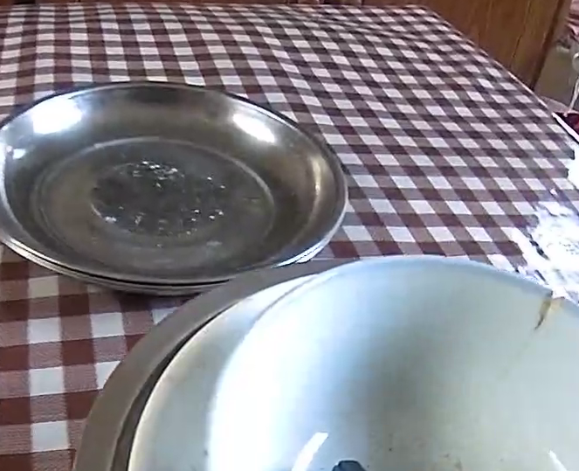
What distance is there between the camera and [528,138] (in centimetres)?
58.8

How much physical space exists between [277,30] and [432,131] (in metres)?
0.235

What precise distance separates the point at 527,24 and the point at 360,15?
30.4 cm

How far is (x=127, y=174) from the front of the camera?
16.18 inches

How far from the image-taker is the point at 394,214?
443mm

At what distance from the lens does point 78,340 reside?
12.00 inches

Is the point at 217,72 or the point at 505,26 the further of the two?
the point at 505,26

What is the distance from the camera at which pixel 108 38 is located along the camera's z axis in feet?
1.964

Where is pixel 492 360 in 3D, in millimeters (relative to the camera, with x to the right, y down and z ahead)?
(56, 33, 171)

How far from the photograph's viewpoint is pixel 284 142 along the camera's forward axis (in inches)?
16.55

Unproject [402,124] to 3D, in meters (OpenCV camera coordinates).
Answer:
(0.099, -0.098, 0.562)

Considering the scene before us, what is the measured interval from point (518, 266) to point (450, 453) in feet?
0.938

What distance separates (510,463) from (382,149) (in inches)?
14.86

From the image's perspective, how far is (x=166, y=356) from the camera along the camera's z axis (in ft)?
0.453

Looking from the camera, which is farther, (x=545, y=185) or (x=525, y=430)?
(x=545, y=185)

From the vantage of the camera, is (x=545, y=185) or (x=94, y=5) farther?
(x=94, y=5)

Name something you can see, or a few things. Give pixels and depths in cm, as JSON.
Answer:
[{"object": "steel dishes", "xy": [158, 185], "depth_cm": 40.6}]

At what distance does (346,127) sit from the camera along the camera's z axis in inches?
21.13
